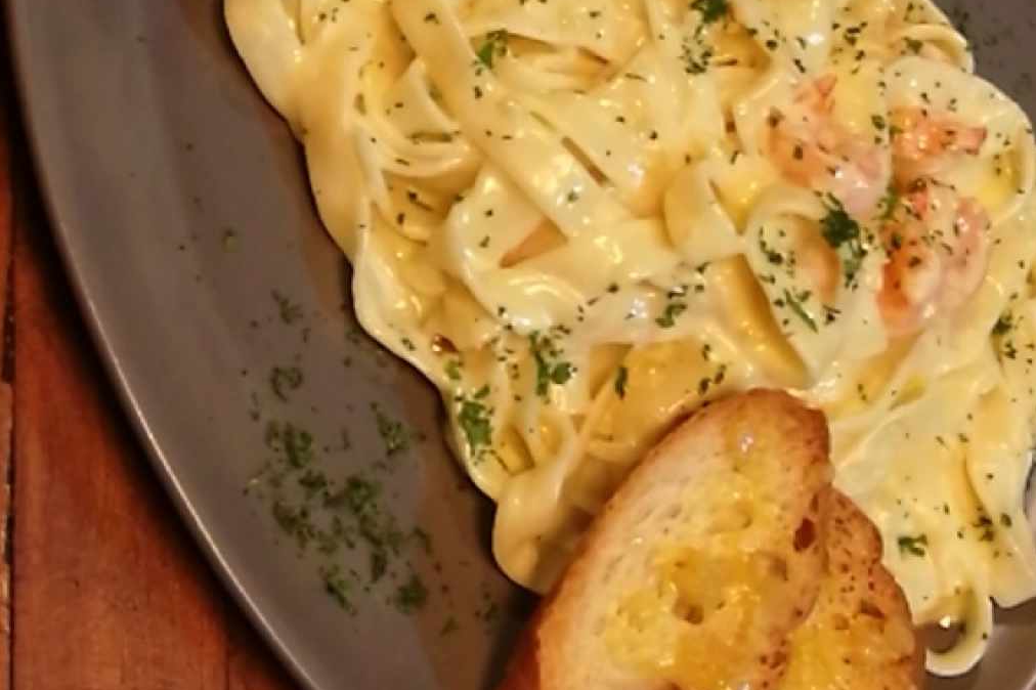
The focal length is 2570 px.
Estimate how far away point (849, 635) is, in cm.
47.8
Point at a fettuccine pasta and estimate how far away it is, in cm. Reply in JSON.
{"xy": [666, 157], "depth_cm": 48.0}
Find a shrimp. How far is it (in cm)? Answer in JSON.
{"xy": [932, 256], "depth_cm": 50.2}
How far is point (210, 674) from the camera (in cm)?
41.7
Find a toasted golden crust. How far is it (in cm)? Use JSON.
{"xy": [670, 615], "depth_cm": 45.2}
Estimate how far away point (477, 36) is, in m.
0.466
